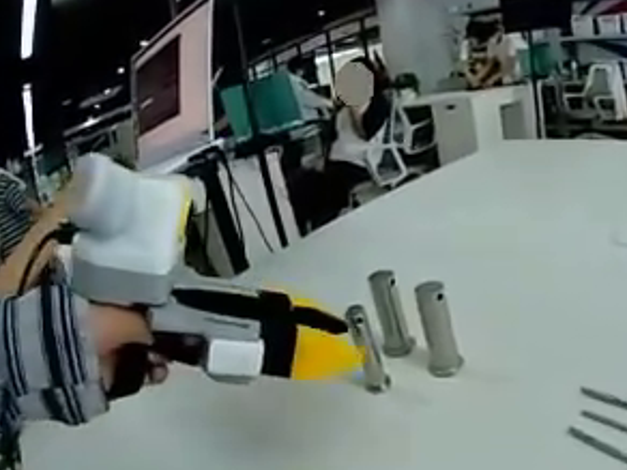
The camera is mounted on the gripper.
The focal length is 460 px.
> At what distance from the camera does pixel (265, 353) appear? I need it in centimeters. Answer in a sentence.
From the lens, pixel (265, 353) is about 24.8 centimeters away.
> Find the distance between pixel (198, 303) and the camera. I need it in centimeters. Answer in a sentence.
Pixel (198, 303) sits 28.2 centimeters from the camera.
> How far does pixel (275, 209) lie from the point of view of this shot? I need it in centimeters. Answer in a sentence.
The distance from the camera to pixel (275, 209) is 200.8 centimeters.
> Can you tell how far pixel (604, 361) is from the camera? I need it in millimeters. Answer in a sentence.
In this image, the depth of pixel (604, 361) is roughly 243 millimeters.
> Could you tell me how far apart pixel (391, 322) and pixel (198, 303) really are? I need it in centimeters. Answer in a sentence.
Measured point to point, pixel (391, 322) and pixel (198, 303) are 14.3 centimeters apart.
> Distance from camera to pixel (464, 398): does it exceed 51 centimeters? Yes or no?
no
